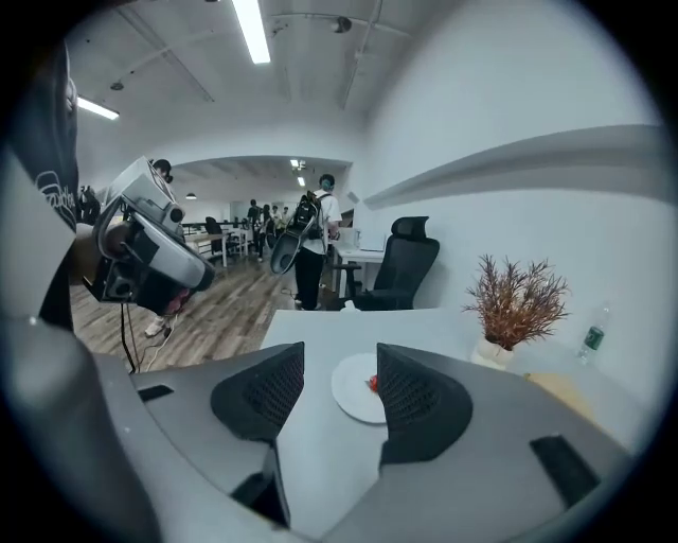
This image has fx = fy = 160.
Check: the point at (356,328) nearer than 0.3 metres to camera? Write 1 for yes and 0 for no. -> 0
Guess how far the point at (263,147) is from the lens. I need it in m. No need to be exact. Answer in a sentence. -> The camera is separated from the point at (263,147) by 2.05 metres.
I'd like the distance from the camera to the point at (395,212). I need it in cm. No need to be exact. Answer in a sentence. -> Measured from the camera, the point at (395,212) is 169 centimetres away.
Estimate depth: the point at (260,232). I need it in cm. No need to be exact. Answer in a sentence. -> The point at (260,232) sits 402 centimetres from the camera.
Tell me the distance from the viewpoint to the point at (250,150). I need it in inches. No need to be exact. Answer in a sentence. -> The z-distance from the camera to the point at (250,150) is 79 inches.
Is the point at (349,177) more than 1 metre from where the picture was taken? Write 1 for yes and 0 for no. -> 1
